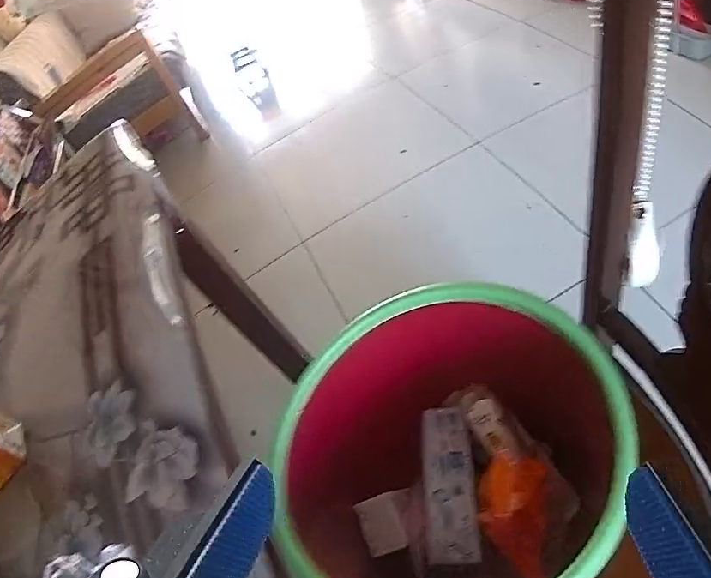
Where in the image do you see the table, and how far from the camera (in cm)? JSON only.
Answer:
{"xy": [105, 286], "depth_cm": 43.5}

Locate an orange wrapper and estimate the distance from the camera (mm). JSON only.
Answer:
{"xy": [517, 509], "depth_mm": 313}

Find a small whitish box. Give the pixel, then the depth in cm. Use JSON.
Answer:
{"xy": [382, 520], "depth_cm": 41.1}

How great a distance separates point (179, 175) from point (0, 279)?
1624 millimetres

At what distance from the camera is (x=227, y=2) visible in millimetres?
3534

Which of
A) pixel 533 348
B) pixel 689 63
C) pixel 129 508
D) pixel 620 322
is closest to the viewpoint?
pixel 129 508

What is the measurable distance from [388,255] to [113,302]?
3.311 ft

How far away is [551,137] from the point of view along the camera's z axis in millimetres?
1439

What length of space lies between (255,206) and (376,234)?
1.694ft

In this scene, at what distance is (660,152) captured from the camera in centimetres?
126.1

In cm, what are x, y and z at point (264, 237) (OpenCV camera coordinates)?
(-28.4, -16.1, 161.9)

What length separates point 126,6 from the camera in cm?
285.5

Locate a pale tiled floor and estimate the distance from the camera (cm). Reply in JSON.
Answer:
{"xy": [431, 123], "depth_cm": 167.0}

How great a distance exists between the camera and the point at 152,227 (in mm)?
504

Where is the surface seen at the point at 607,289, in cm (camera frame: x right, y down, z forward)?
(26.1, -0.2, 50.6)

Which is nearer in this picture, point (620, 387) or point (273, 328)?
point (620, 387)

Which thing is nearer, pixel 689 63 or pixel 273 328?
pixel 273 328

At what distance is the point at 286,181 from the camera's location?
1760mm

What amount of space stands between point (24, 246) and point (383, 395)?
0.499 metres

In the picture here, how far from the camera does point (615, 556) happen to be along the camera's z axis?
43.8 centimetres

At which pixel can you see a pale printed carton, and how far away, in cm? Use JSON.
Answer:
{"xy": [448, 501], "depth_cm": 38.5}

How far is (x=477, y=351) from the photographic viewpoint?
41.3cm
